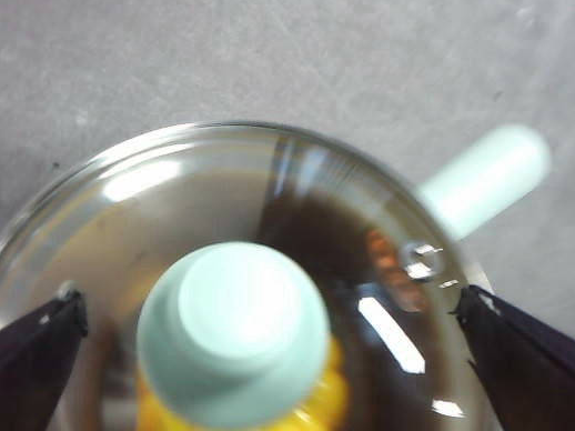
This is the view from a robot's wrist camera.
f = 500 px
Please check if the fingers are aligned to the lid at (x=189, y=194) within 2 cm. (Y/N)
N

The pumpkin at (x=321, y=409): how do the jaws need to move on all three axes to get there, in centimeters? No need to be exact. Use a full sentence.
To touch the pumpkin at (x=321, y=409), the robot must shift its gripper 1 cm to the right, 4 cm down and 1 cm forward.

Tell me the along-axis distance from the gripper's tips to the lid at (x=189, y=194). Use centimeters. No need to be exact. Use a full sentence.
Along the gripper's pointing direction, the lid at (x=189, y=194) lies ahead of the fingertips by 6 cm.

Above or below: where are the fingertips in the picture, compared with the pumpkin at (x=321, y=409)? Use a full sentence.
In the picture, the fingertips are above the pumpkin at (x=321, y=409).

